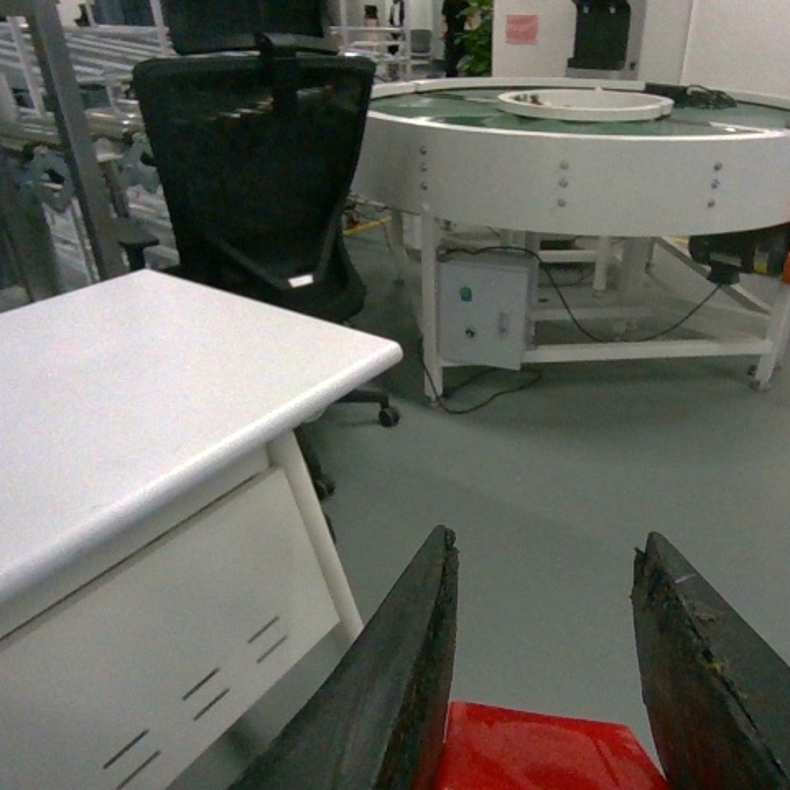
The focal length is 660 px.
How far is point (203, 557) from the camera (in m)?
0.75
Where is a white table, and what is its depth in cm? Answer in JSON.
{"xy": [122, 413], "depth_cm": 62.7}
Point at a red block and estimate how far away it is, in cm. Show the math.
Position in the image: (540, 749)
Edges: (443, 745), (641, 745)
Apparent span = 641 - 443 = 198 px
True span ≈ 2.8 cm
Depth = focal length × true span / apparent span = 660 × 2.8 / 198 = 9.3 cm
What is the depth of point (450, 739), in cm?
9.3
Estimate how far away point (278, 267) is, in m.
1.51
